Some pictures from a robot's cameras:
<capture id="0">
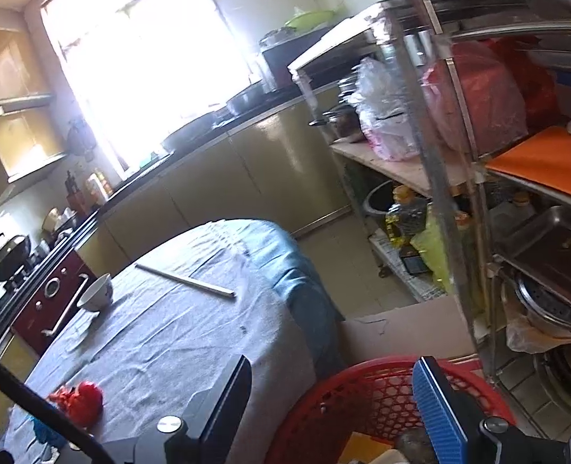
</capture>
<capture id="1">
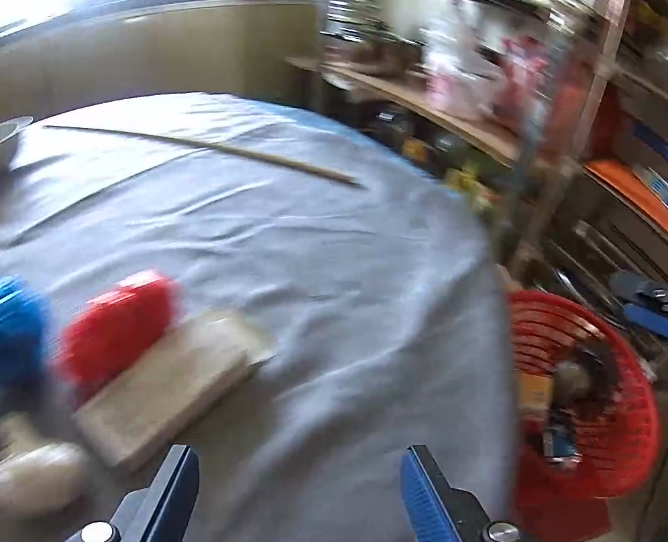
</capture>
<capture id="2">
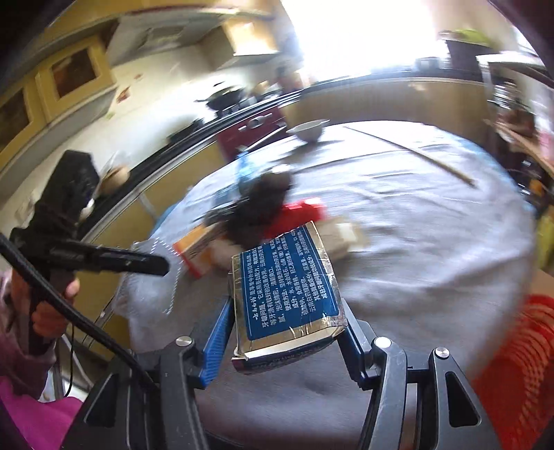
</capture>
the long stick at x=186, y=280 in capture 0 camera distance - 0.585 m.
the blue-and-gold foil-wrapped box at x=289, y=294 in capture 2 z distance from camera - 0.099 m.
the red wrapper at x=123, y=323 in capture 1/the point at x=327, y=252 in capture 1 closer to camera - The red wrapper at x=123, y=323 in capture 1.
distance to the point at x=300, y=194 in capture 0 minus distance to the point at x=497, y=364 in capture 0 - 1.090 m.
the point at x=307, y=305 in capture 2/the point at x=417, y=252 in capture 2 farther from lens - The point at x=417, y=252 in capture 2.
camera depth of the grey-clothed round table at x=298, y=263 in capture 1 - 0.329 m.
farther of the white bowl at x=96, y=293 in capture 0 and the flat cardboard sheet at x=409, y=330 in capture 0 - The white bowl.
